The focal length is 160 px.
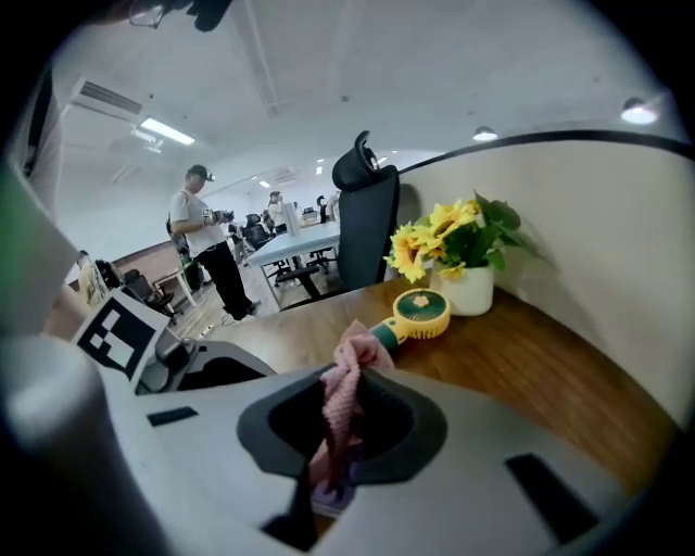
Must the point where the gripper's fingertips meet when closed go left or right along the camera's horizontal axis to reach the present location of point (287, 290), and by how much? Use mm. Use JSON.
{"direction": "left", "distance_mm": 953}

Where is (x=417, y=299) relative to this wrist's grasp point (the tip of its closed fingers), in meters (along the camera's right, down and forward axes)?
(0.104, -0.026, 0.114)

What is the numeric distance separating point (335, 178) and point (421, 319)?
0.74m

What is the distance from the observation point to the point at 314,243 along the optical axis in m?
1.05

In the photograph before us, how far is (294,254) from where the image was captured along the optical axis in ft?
3.47

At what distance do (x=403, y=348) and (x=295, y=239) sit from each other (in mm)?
1263

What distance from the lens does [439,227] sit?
207 millimetres

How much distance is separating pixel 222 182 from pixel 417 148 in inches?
176.00

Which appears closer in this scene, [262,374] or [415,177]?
[262,374]

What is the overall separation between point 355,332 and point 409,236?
0.511ft

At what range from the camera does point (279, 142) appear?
266.8cm

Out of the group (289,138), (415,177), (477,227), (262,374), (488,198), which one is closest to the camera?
(262,374)

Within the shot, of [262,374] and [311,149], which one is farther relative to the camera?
[311,149]

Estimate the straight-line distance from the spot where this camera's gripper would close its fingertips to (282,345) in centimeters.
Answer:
18.7

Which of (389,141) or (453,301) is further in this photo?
(389,141)

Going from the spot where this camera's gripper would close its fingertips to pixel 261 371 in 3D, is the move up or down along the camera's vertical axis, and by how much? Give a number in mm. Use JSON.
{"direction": "down", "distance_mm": 52}

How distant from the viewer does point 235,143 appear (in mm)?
2493

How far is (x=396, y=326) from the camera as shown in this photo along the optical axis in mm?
198

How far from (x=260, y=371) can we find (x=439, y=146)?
472.0 centimetres

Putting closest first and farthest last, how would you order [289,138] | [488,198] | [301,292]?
[488,198]
[301,292]
[289,138]

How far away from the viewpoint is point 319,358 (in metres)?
0.22

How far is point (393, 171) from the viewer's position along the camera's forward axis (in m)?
0.38

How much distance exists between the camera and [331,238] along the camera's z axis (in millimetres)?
1054

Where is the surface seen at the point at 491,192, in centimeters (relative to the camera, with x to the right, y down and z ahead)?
(25.9, -15.9, 22.0)

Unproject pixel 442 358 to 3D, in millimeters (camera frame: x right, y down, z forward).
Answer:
(116, 97, 174)

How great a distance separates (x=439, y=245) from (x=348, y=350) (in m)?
0.18

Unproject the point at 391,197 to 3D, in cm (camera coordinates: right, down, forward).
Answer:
(11.5, -22.2, 40.4)
